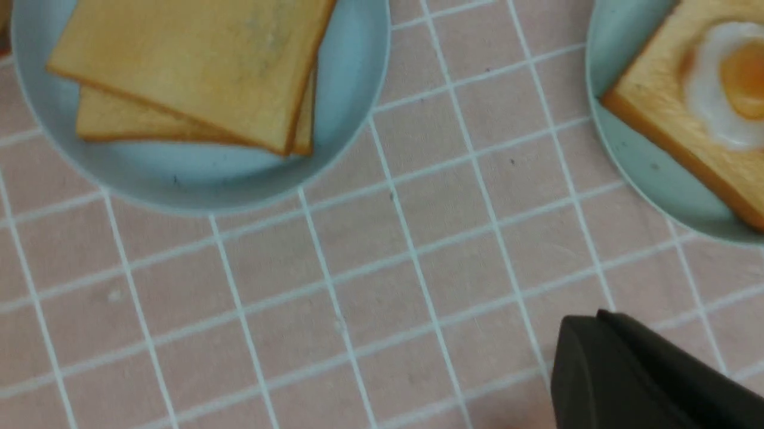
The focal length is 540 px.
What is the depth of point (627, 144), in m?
0.32
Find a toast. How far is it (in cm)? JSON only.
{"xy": [205, 58], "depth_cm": 26.9}
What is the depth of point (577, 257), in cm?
30.7
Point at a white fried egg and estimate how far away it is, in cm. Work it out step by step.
Pixel: (725, 75)
Edge pixels: (724, 23), (724, 144)
Span in the image = 144 − 23 = 121 px
Actual span ≈ 6.4 cm
Distance from the camera = focal length × actual span ÷ span in the image = 540 × 6.4 ÷ 121 = 28.6 cm
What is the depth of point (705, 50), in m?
0.29
